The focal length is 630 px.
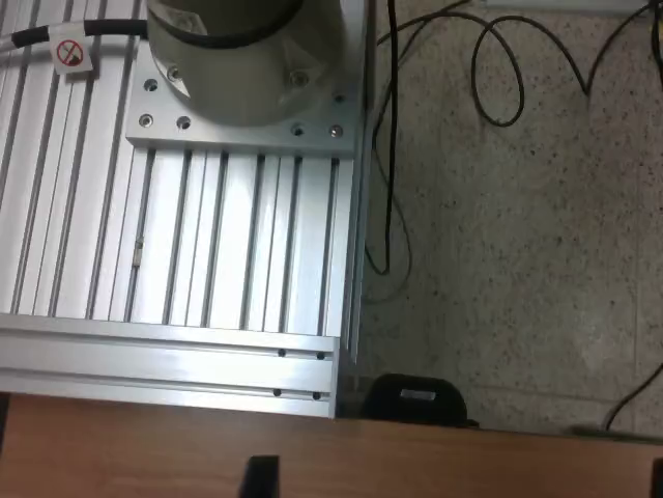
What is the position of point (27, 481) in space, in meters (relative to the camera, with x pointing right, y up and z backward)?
(-0.249, -0.190, -0.526)

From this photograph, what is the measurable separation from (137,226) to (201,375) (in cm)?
13.0

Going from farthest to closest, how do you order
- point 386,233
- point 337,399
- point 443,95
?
point 443,95, point 386,233, point 337,399

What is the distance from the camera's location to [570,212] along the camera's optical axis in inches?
51.03

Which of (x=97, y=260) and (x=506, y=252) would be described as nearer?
(x=97, y=260)

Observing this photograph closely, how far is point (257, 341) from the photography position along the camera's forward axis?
0.47 meters

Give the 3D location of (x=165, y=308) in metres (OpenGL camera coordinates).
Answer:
(-0.128, -0.045, -0.492)

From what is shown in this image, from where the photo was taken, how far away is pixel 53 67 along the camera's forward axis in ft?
1.75

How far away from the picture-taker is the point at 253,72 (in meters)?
0.43

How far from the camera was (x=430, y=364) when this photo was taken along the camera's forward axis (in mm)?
1244

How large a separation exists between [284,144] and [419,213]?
2.771ft

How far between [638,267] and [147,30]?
3.663 feet

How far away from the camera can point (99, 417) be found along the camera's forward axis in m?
0.53

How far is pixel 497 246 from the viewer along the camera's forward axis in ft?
4.22

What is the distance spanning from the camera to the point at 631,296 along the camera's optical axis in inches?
49.67

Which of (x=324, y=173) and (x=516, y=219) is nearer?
(x=324, y=173)

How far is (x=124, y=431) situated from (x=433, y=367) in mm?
810

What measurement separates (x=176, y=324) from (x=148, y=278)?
0.04 meters

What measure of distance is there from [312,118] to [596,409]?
984mm

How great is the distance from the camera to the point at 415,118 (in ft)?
4.44

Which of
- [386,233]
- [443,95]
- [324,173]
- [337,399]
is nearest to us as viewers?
[337,399]

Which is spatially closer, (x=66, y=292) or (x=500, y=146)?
(x=66, y=292)

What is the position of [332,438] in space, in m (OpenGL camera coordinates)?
(0.001, -0.153, -0.519)
